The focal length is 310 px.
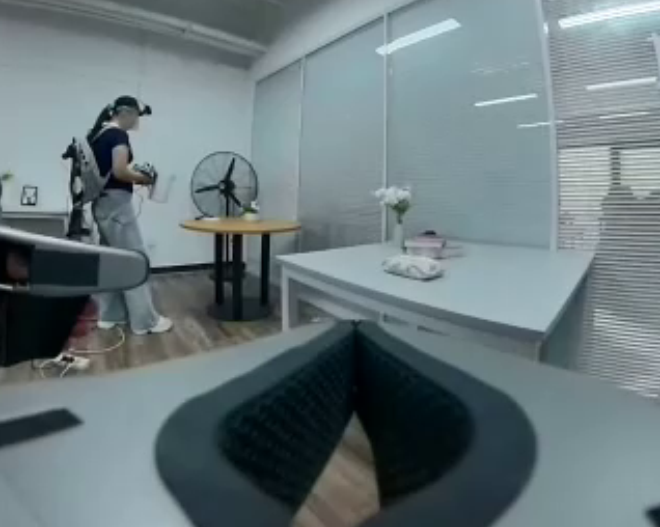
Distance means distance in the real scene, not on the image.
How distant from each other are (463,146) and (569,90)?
0.65 meters

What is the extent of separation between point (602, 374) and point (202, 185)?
3.77m

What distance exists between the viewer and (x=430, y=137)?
1.76m

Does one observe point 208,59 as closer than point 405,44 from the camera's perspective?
No

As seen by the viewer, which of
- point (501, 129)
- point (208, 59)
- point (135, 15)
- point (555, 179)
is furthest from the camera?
point (208, 59)

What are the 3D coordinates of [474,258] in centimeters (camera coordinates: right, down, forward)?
(60.2, -0.2, 125.9)

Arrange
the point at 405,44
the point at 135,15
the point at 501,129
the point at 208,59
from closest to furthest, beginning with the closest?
the point at 501,129
the point at 405,44
the point at 135,15
the point at 208,59

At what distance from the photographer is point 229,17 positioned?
123.01 inches

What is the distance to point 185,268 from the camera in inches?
143.34

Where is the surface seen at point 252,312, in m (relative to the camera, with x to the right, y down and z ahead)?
(-0.649, 0.420, 2.705)

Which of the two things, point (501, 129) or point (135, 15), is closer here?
point (501, 129)

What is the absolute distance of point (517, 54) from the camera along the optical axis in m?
1.23

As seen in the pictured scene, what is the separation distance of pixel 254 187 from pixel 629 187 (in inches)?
130.88

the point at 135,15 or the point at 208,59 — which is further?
the point at 208,59

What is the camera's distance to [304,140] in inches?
109.71

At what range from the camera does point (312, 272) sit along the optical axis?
1.14 m

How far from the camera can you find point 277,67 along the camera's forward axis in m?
3.08

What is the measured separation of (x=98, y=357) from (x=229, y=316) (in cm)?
103.4

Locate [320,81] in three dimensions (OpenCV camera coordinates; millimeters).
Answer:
(-109, -1625, 2516)

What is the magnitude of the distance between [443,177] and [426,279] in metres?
1.01

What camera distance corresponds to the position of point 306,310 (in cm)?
275.2

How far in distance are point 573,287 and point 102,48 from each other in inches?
178.45

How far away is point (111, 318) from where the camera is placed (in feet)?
7.18
